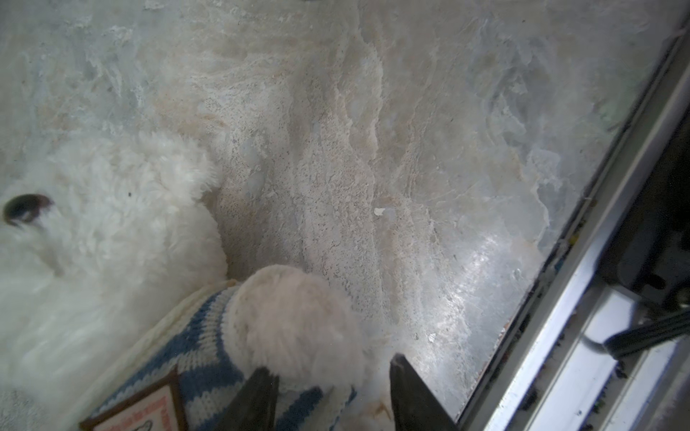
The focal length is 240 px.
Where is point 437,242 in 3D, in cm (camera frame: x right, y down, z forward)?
(6.9, 0.8, 15.9)

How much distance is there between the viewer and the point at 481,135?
161 millimetres

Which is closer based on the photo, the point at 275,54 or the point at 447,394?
the point at 447,394

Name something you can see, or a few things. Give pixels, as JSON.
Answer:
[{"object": "blue-and-white striped shirt", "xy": [194, 336]}]

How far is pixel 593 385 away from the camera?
0.139 meters

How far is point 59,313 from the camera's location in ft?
0.326

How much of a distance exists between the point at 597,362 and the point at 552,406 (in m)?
0.036

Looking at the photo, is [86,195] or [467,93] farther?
[467,93]

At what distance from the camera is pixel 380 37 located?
179mm

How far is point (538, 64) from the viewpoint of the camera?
160mm

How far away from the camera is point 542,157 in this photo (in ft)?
0.507

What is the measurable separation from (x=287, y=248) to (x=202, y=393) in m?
0.101

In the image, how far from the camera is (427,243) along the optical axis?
0.526ft

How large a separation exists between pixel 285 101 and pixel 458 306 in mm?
184

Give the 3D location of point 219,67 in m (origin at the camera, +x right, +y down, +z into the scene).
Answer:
(-0.094, -0.125, 0.199)

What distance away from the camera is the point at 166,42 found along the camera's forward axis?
209mm

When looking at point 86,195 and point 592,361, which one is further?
point 592,361

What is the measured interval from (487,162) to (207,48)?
0.771ft
